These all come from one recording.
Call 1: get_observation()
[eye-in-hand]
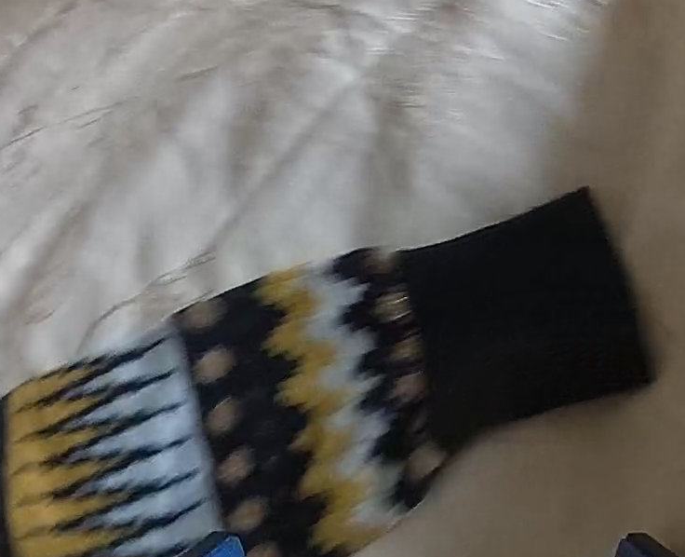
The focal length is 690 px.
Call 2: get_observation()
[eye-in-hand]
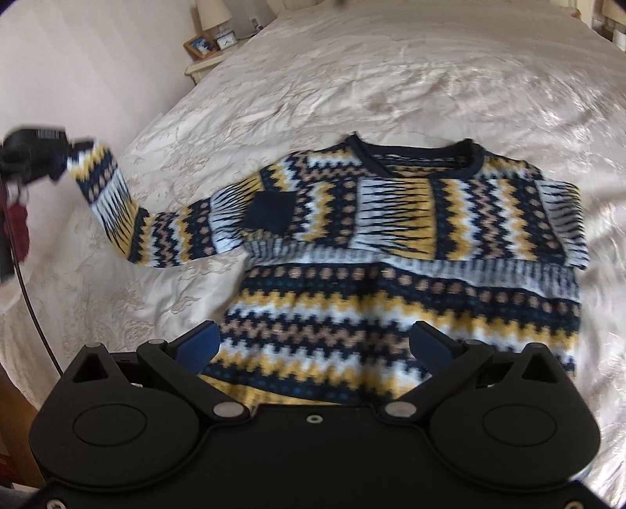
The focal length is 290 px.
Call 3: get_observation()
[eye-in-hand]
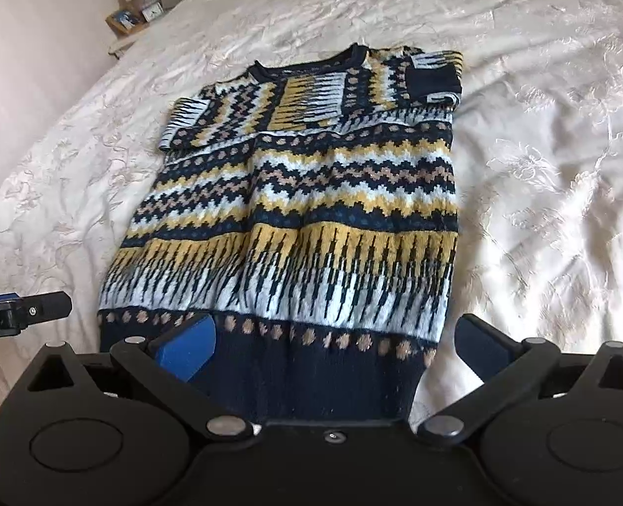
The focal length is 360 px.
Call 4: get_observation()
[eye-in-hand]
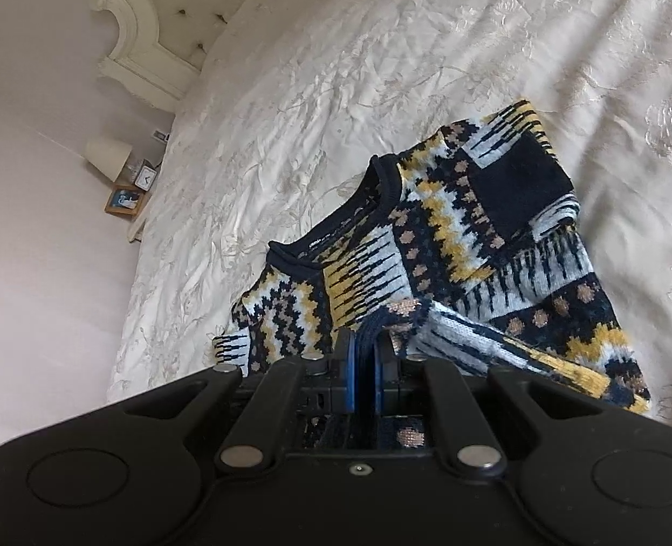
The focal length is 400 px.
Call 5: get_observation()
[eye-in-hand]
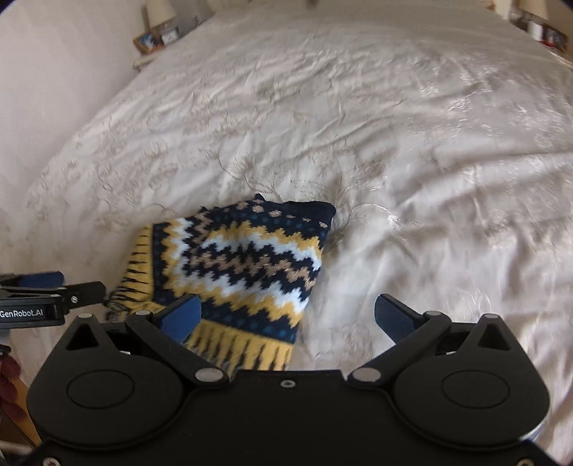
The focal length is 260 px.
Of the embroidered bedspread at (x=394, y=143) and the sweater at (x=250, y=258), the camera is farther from the embroidered bedspread.
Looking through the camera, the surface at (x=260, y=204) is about 28.9 cm away.
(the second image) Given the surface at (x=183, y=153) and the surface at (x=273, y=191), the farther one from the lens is the surface at (x=183, y=153).
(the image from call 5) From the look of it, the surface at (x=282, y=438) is 3.9 cm from the camera.
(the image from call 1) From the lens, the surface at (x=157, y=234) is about 28.7 cm away.
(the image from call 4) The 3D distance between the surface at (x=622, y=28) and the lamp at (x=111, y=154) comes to 196.8 cm.
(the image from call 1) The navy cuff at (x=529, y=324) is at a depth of 20.1 cm.
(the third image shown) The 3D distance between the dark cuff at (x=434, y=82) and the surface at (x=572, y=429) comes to 43.2 cm.
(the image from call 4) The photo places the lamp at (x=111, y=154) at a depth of 165.2 cm.
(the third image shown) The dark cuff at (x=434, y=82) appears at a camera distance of 39.4 cm.
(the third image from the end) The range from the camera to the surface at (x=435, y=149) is 32.4 cm.
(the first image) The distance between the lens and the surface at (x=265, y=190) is 26.8 cm.
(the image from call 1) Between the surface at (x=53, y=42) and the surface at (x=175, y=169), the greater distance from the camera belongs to the surface at (x=53, y=42).
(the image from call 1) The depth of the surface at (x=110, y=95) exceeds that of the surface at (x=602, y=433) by 27.1 cm.
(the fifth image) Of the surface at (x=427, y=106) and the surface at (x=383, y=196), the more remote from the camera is the surface at (x=427, y=106).
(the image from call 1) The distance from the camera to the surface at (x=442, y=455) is 20.1 cm.
